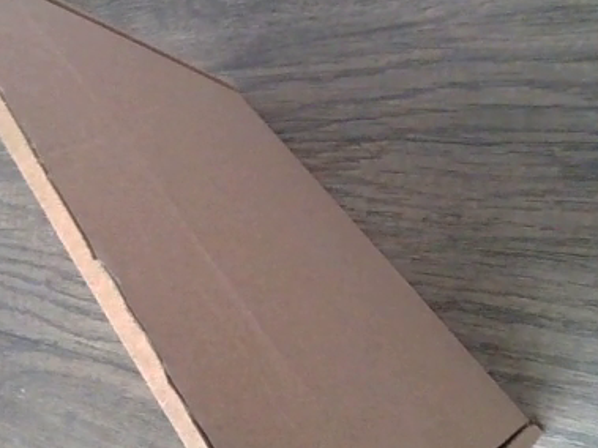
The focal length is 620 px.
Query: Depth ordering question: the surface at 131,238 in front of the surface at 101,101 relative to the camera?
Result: Yes
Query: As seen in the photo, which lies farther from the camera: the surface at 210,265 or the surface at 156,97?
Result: The surface at 156,97, it's more distant.
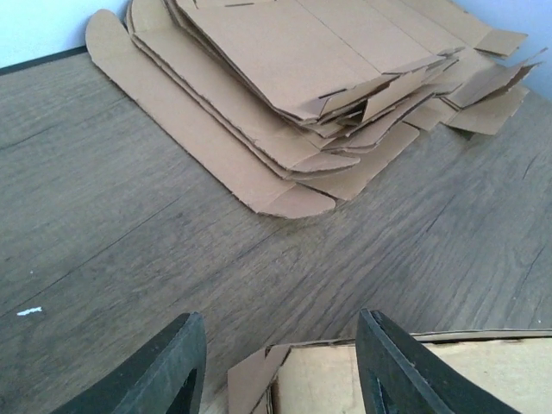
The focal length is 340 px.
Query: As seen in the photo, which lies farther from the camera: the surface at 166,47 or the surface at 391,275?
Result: The surface at 166,47, it's more distant.
